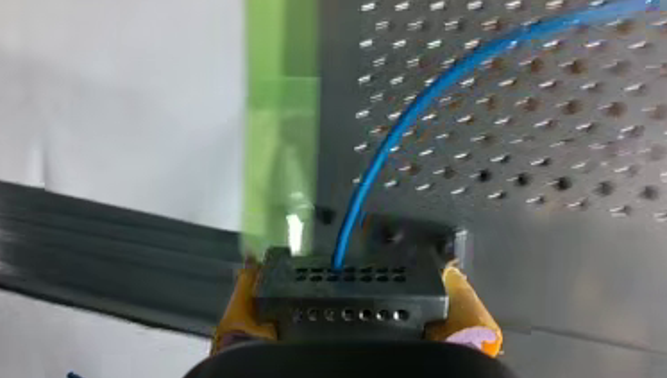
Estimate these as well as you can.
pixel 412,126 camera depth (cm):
31.0
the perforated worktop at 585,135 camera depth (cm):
27.4
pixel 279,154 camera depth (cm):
34.5
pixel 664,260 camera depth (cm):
26.5
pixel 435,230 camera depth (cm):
30.8
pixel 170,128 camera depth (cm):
37.9
